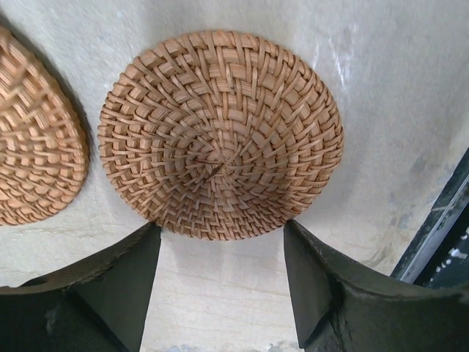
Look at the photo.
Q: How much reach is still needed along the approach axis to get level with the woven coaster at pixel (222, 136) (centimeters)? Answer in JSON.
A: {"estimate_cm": 0.6}
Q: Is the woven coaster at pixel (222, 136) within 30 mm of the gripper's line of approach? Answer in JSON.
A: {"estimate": false}
